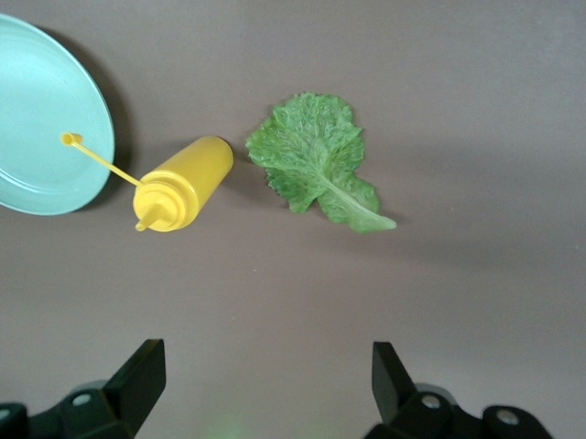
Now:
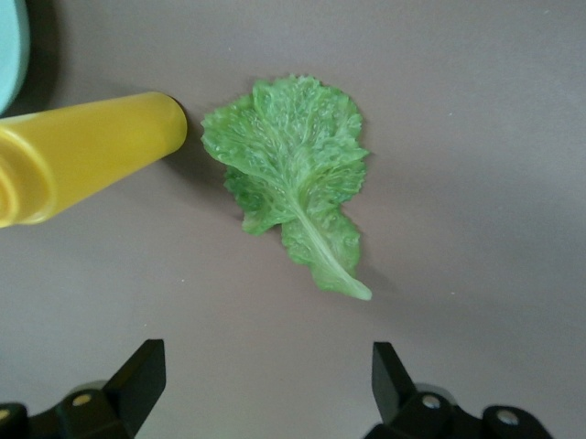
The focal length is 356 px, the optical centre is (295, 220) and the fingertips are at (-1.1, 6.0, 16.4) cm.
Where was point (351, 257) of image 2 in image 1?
[373, 204]
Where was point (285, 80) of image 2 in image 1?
[292, 100]
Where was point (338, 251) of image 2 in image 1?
[363, 202]
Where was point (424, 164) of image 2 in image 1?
[401, 125]
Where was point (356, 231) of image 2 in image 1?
[370, 186]
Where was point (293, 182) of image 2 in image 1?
[318, 165]
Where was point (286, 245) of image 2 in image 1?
[325, 212]
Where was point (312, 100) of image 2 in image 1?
[314, 106]
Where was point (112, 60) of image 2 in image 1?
[169, 126]
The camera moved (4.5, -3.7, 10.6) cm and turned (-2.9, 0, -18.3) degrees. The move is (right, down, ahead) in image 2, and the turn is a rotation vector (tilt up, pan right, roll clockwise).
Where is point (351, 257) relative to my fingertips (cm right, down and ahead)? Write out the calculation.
Same point in image 1: (373, 204)
Lens distortion: small
Corrected for the turn = (373, 204) rotated by (2.9, 0, 18.3) degrees = (377, 212)
Shift in y = 212 − 257 = -45 px
Pixels from centre = 212 − 220 = -8 px
Depth = (focal length × move down − pixels from centre × move ahead) ÷ shift = (356 × (-3.7) − (-8) × 10.6) ÷ (-45) = (-1317.2 − (-84.8)) ÷ (-45) = -1232.4 ÷ (-45) = 27.4 cm
Right of the camera = (x − centre x) × depth ÷ focal length = (351 − 295) × 27.4 ÷ 356 = 4.3 cm
Down from the camera = (y − centre y) × depth ÷ focal length = (257 − 220) × 27.4 ÷ 356 = 2.8 cm
From the fingertips = (right, down, depth) − fingertips = (4.3, 2.8, 27.4) − (-1.1, 6.0, 16.4) = (5.4, -3.2, 11.0) cm
Between the fingers? no
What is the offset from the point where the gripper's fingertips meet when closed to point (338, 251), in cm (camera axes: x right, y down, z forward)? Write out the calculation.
Same point in image 1: (363, 202)
Lens distortion: small
Corrected for the turn = (363, 202) rotated by (2.9, 0, 18.3) degrees = (368, 207)
Shift in y = 207 − 251 = -44 px
Pixels from centre = 207 − 220 = -13 px
Depth = (focal length × move down − pixels from centre × move ahead) ÷ shift = (356 × (-3.7) − (-13) × 10.6) ÷ (-44) = (-1317.2 − (-137.8)) ÷ (-44) = -1179.4 ÷ (-44) = 26.8 cm
Right of the camera = (x − centre x) × depth ÷ focal length = (338 − 295) × 26.8 ÷ 356 = 3.2 cm
Down from the camera = (y − centre y) × depth ÷ focal length = (251 − 220) × 26.8 ÷ 356 = 2.3 cm
From the fingertips = (right, down, depth) − fingertips = (3.2, 2.3, 26.8) − (-1.1, 6.0, 16.4) = (4.3, -3.7, 10.4) cm
Between the fingers? no
